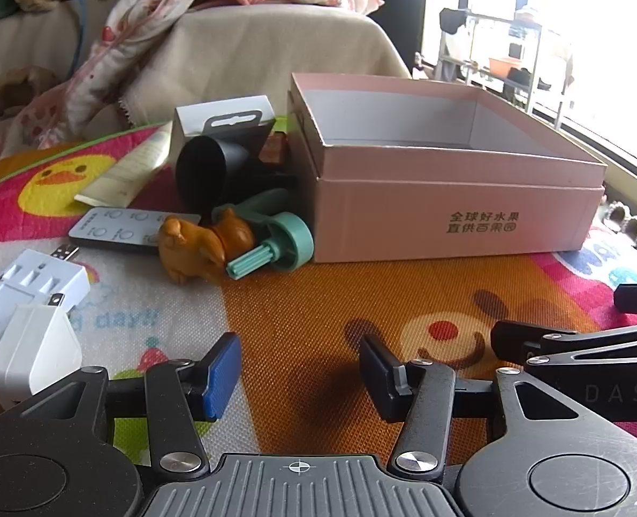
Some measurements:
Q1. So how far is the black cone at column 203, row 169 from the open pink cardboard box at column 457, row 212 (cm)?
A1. 15.2cm.

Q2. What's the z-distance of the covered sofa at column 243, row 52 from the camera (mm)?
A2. 404mm.

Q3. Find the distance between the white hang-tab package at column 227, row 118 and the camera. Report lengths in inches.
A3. 9.4in.

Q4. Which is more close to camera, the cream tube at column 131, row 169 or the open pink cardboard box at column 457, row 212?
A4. The open pink cardboard box.

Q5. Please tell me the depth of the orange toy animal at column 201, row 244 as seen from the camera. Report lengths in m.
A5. 0.184m.

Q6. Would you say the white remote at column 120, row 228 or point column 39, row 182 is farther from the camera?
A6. Point column 39, row 182.

